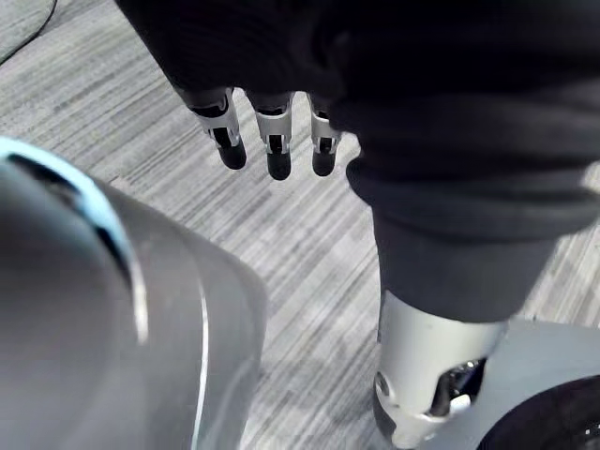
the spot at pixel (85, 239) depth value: 14 cm
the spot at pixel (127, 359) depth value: 13 cm
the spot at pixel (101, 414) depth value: 12 cm
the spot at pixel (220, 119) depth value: 15 cm
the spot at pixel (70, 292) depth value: 13 cm
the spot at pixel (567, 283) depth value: 82 cm
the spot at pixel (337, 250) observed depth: 60 cm
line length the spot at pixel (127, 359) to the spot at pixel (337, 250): 49 cm
